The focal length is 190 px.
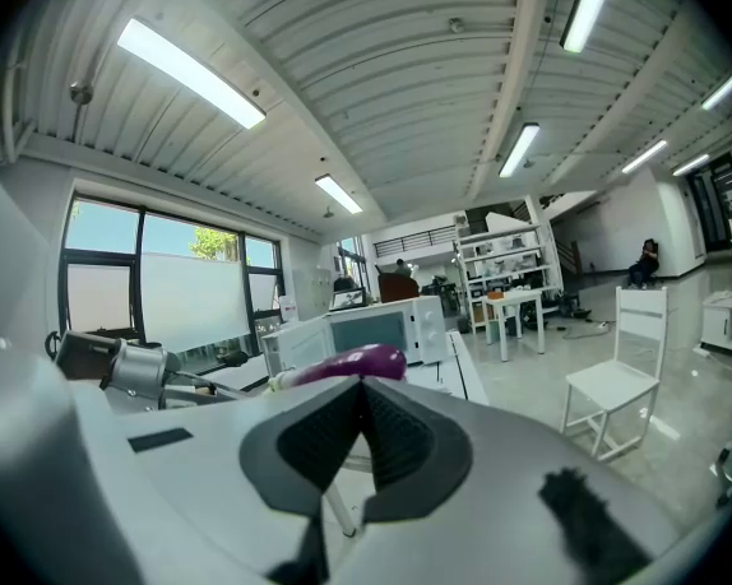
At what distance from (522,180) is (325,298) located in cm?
487.5

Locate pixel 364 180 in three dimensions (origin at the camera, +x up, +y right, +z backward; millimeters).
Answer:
(1652, -27, -2568)

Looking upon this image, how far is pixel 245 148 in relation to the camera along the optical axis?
1544 millimetres

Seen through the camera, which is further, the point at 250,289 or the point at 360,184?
the point at 250,289

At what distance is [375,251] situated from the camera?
460.1cm

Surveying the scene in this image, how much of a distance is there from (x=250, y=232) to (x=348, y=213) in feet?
6.404

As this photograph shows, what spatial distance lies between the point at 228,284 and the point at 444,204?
433.0cm

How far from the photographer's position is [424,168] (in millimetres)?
2505

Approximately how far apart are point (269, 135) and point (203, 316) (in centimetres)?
248.7

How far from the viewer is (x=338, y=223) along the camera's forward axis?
13.840 ft

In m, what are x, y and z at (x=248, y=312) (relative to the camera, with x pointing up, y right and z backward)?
(-0.365, -2.008, -2.980)

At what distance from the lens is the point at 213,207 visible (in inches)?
85.74

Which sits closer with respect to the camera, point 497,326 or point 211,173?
point 211,173

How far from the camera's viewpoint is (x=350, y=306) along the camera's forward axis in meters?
0.736

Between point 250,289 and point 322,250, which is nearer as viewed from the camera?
point 250,289

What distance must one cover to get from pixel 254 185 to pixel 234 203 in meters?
0.524

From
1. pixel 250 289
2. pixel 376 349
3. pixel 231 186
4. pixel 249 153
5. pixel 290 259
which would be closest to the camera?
pixel 376 349

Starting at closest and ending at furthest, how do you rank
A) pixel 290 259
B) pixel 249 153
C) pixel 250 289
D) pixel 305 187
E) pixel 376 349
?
pixel 376 349 < pixel 249 153 < pixel 305 187 < pixel 250 289 < pixel 290 259

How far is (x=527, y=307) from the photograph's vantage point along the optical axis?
278.8 cm

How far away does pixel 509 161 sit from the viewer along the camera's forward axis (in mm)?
1813

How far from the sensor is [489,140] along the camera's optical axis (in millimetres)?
1775

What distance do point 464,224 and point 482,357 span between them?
8.225 ft

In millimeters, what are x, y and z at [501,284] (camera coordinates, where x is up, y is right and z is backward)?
(123, 2618, -3264)
